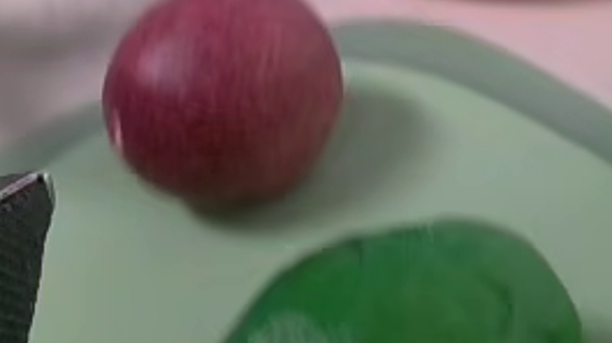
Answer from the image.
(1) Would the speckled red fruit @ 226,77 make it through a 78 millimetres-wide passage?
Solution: yep
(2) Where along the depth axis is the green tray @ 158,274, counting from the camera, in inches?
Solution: It's 9.4 inches away.
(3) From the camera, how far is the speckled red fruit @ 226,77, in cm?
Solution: Estimated at 22.2 centimetres.
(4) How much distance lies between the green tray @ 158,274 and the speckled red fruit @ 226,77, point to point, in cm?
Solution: The distance is about 5.7 centimetres.
